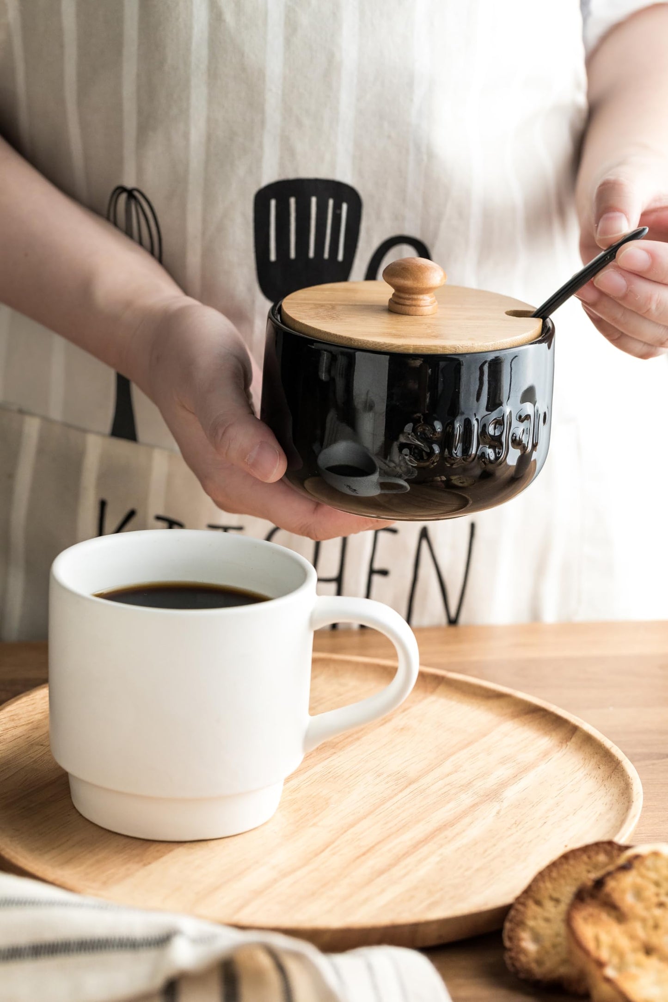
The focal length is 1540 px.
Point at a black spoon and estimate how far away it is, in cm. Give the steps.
Pixel: (586, 274)
Edge pixels: (532, 316), (647, 226)
Span in the image = √((647 - 532)² + (316 - 226)²) = 146 px
Physical span ≈ 5.7 cm
Depth = focal length · physical span / span in the image = 1540 · 5.7 / 146 = 60.1 cm
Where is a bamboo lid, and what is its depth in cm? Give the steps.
Pixel: (410, 314)
Edge pixels: (281, 306), (542, 322)
Span in the image = √((542 - 281)² + (322 - 306)²) = 261 px
Physical span ≈ 10.0 cm
Depth = focal length · physical span / span in the image = 1540 · 10.0 / 261 = 59.0 cm
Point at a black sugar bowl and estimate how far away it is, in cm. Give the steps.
Pixel: (407, 394)
Edge pixels: (263, 374), (550, 412)
Span in the image = √((550 - 263)² + (412 - 374)²) = 290 px
Physical span ≈ 10.8 cm
Depth = focal length · physical span / span in the image = 1540 · 10.8 / 290 = 57.4 cm
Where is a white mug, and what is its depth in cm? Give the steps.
Pixel: (193, 682)
Edge pixels: (52, 728), (398, 616)
Span in the image = √((398 - 52)² + (728 - 616)²) = 364 px
Physical span ≈ 13.1 cm
Depth = focal length · physical span / span in the image = 1540 · 13.1 / 364 = 55.4 cm
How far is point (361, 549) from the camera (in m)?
0.838
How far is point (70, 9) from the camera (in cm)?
75.6
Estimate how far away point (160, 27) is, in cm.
75.5
